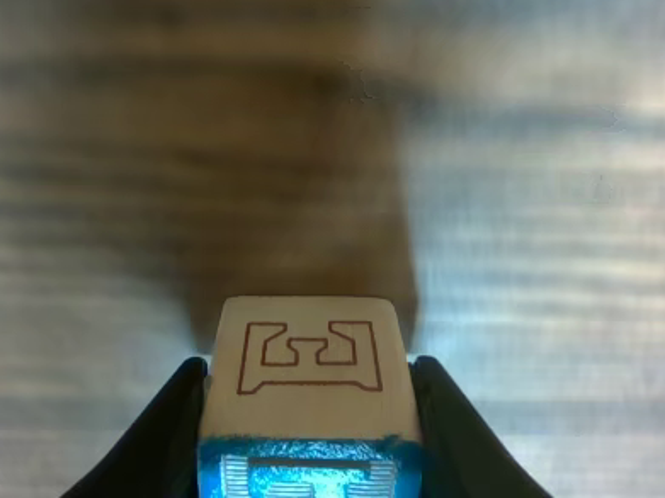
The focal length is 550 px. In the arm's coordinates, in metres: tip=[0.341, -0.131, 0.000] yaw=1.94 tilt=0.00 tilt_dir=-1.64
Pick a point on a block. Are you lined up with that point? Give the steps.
Block: pixel (308, 418)
Going straight down, the gripper lands at: (297, 350)
Gap right in the image ≈ 0.001 m
Gap up in the image ≈ 0.011 m (as if seen from straight overhead; perspective puts the point's pixel below the landing spot)
Image right, in the arm's axes = (cos(yaw), sin(yaw)) = (cos(1.94), sin(1.94)) = (-0.361, 0.933)
Image up, in the arm's axes = (-sin(yaw), cos(yaw)) = (-0.933, -0.361)
Move = gap right × image right + gap up × image up = 0.001 × (-0.361, 0.933) + 0.011 × (-0.933, -0.361) = (-0.011, -0.003) m
New position = tip + move = (0.341, -0.131) + (-0.011, -0.003) = (0.330, -0.134) m
Length of the move = √((-0.011)² + (-0.003)²) = 0.011 m
Lined up (within 0.02 m)? 0.011 < 0.02, so yes
